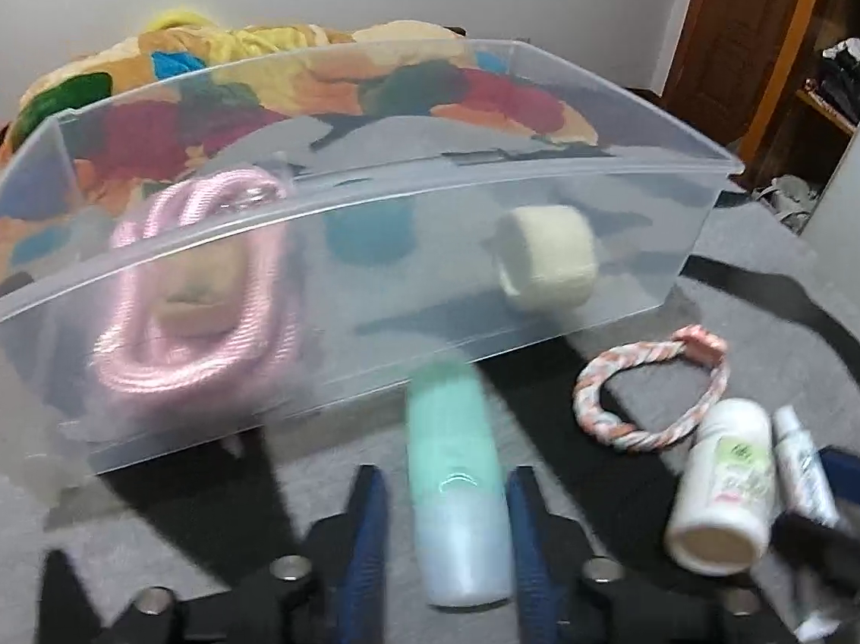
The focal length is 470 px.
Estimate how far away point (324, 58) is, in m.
0.183
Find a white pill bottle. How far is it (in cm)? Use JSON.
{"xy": [724, 489], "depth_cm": 10.4}
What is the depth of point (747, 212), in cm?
25.2
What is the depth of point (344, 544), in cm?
8.5
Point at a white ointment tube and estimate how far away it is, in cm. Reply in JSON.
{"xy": [804, 463], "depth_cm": 12.0}
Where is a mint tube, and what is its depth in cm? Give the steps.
Pixel: (455, 482)
Opposite edges: (410, 490), (504, 481)
Span in pixels = √((504 - 410)² + (490 - 481)²) = 94 px
Actual span ≈ 2.4 cm
Depth = focal length × actual span / span in pixels = 470 × 2.4 / 94 = 12.0 cm
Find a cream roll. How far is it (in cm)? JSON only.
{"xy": [549, 258], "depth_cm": 13.0}
